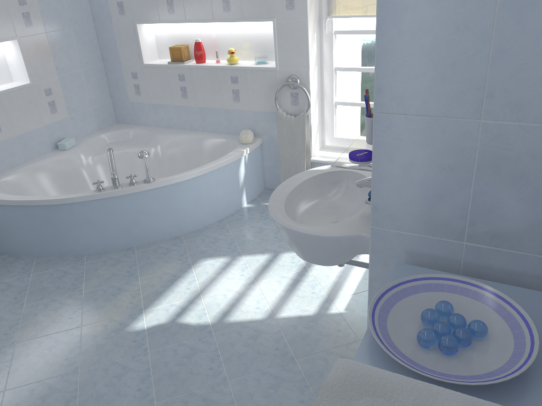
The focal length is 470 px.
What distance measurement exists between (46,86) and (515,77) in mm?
3597

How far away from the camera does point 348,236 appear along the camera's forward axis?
63.2 inches

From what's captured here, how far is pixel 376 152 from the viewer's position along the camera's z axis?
1236 millimetres

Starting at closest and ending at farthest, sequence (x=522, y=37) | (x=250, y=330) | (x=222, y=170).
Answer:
(x=522, y=37)
(x=250, y=330)
(x=222, y=170)

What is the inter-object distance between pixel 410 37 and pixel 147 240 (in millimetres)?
2581

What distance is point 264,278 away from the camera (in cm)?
283

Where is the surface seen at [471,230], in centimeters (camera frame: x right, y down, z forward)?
(52, 7, 121)

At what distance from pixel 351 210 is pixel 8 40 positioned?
9.41 feet

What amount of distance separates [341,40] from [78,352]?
2.60 m

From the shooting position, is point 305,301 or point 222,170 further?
point 222,170

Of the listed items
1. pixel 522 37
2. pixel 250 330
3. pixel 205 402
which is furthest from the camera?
pixel 250 330

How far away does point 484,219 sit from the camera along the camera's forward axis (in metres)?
1.18

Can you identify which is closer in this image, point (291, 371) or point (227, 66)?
point (291, 371)

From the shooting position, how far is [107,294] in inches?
110

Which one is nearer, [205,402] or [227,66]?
[205,402]

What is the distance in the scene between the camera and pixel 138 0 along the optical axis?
372 centimetres

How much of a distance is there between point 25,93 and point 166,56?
45.9 inches

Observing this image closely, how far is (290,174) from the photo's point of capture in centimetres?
370

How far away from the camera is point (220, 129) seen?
3.91 metres

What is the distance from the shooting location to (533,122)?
1.04 meters

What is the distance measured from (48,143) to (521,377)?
3761mm

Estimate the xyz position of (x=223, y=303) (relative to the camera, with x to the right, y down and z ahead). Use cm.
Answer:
(-27, 57, 265)

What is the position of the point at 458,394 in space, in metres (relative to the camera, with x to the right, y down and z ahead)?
(0.30, 0.30, 0.74)
